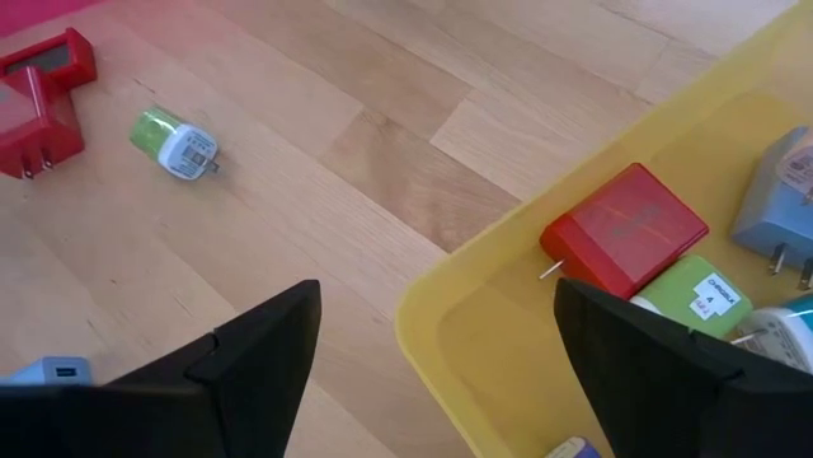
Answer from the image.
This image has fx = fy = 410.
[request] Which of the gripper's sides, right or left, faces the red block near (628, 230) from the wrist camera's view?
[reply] right
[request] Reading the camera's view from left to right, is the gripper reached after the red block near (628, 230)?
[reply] no
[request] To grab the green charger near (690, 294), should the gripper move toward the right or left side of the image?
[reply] right
